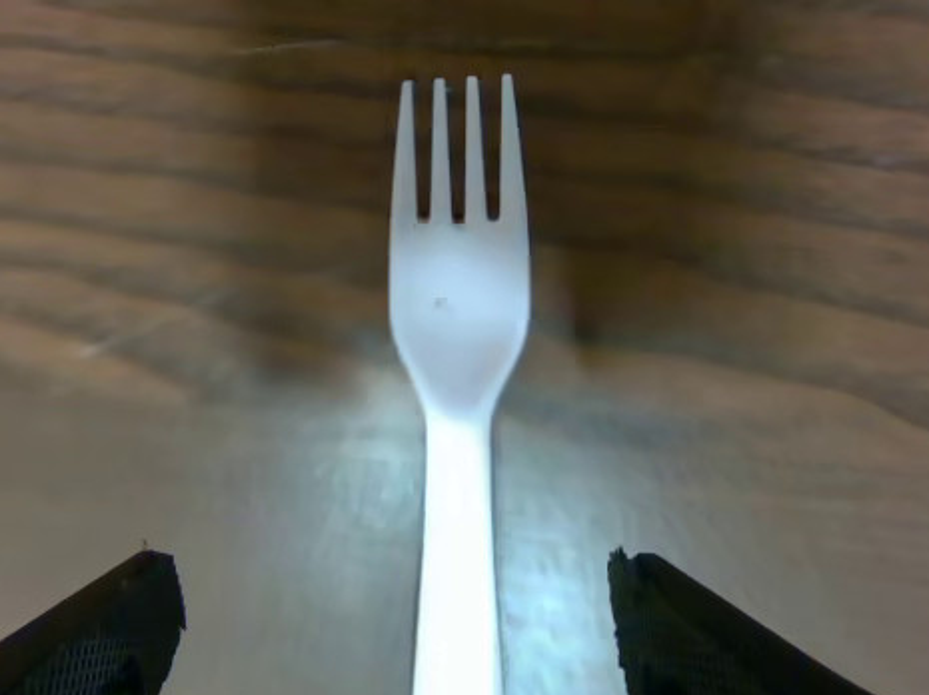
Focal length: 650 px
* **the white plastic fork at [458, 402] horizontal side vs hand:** Right
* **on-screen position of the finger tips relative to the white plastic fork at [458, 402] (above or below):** Below
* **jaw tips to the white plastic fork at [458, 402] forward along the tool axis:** 36 mm
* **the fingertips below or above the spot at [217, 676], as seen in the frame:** Above
